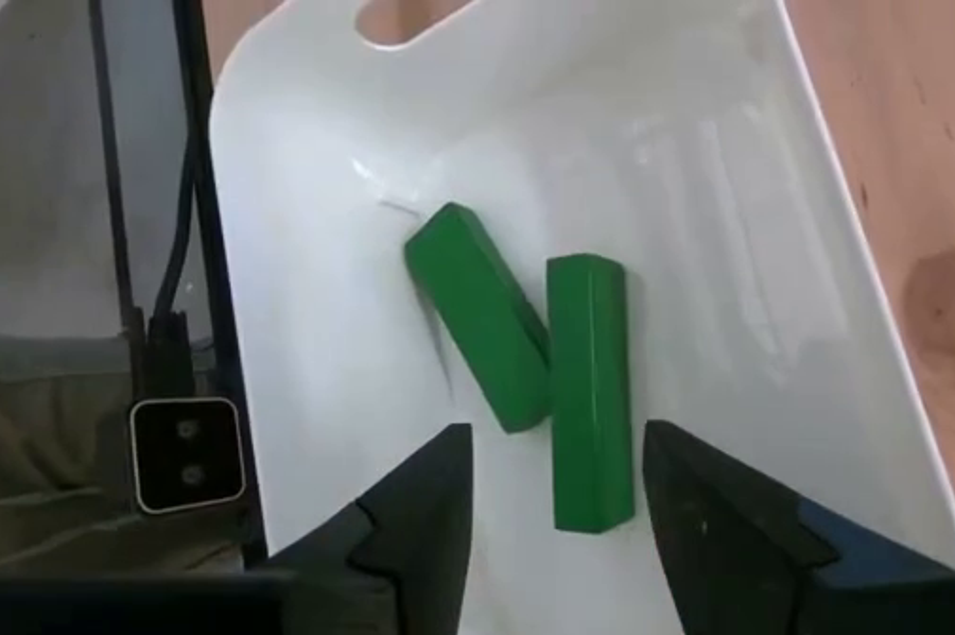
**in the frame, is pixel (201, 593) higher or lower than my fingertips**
Pixel (201, 593) is lower in the frame.

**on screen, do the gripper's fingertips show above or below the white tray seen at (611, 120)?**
The gripper's fingertips appear below the white tray seen at (611, 120) in the photo.

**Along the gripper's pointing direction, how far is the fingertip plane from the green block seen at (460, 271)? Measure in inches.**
Around 4.0 inches to go.

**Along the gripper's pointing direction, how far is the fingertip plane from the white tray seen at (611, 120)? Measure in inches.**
Around 4.2 inches to go.

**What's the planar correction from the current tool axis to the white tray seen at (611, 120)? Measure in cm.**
The gripper should go 2.2 centimetres to the right and 5.3 centimetres up.

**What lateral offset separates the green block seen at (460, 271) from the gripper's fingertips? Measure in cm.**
2.6 centimetres to the left.

